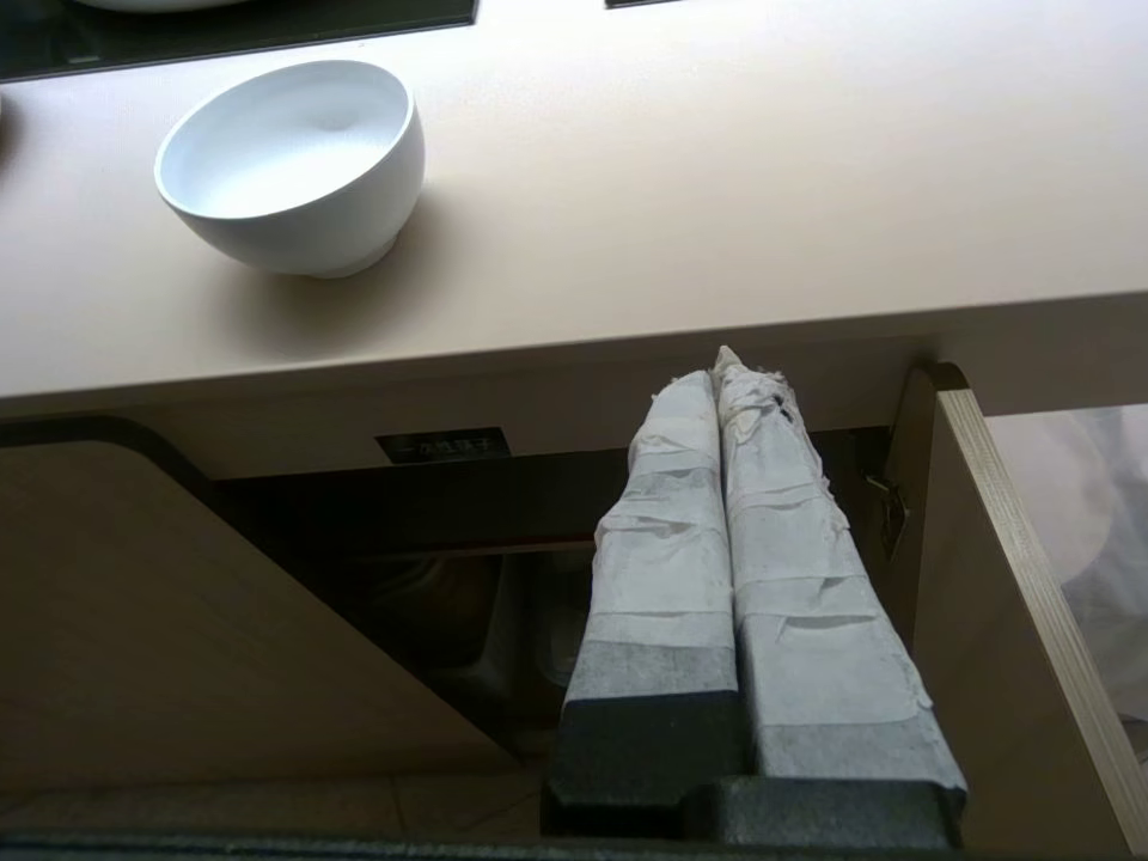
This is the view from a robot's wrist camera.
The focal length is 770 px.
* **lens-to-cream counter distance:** 15.1 inches
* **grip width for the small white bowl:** 4.6 inches
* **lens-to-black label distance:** 16.4 inches
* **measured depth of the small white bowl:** 15.3 inches
